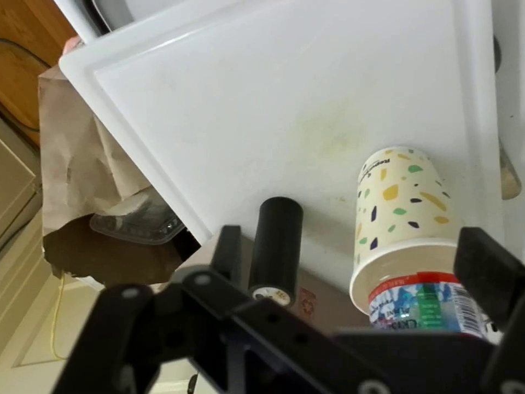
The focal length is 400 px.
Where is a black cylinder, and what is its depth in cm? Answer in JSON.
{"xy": [279, 227], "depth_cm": 33.4}
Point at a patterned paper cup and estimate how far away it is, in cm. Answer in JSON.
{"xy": [408, 220], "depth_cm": 24.0}
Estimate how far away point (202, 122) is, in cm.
31.5
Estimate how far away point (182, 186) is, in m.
0.366
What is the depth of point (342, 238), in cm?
38.9
